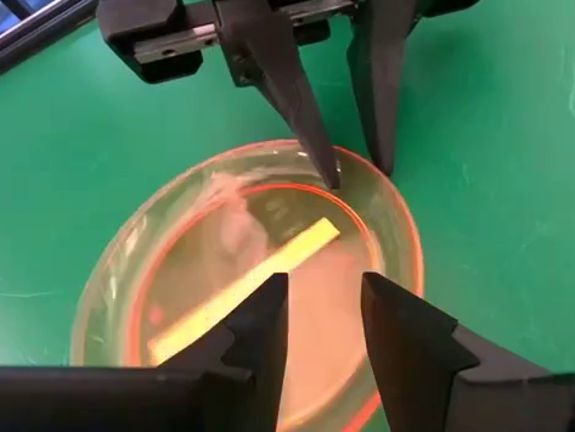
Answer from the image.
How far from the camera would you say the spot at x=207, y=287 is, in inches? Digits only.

7

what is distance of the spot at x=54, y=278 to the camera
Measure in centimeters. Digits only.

24

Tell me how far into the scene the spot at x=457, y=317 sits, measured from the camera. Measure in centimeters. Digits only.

14

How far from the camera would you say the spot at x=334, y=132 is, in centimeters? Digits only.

21

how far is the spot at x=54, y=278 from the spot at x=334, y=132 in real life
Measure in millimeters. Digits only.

193

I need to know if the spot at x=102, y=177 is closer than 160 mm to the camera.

nope

